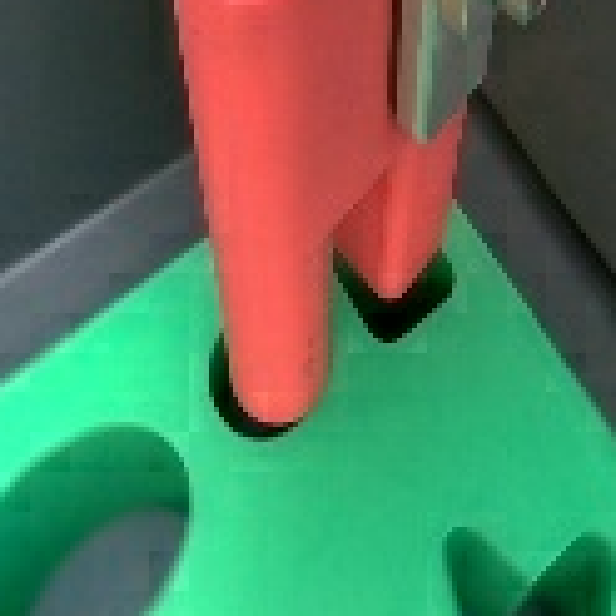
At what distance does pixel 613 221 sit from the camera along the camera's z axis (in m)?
0.25

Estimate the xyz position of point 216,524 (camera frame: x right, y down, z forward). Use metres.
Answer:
(-0.020, 0.036, 0.178)

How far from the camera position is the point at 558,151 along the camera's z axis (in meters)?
0.26

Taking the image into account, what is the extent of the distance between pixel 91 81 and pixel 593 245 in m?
0.17

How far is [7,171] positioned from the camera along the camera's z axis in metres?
0.24

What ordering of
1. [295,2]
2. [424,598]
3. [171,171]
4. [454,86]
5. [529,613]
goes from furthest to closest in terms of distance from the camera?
[171,171] > [529,613] > [424,598] > [454,86] > [295,2]

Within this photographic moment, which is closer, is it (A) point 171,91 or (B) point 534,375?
(B) point 534,375

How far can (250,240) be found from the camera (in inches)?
5.31

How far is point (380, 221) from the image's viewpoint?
16.9 cm

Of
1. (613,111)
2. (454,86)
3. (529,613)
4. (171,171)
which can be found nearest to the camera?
(454,86)

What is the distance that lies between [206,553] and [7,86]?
0.12 m

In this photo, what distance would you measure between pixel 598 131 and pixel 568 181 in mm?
16

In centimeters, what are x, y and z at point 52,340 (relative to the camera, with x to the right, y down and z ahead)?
(-8.0, 0.7, 24.7)

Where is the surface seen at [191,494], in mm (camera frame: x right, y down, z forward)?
(-26, 31, 181)

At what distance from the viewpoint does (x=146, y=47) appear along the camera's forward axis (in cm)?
24.4

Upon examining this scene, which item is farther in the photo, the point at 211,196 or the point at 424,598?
the point at 424,598

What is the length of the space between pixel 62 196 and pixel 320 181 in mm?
150

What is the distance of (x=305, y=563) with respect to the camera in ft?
0.57

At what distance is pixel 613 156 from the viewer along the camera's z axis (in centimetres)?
24.6

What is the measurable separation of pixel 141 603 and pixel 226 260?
105mm

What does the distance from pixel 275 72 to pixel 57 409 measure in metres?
0.11

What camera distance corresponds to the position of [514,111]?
26.8 cm

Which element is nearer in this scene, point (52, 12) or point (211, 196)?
point (211, 196)
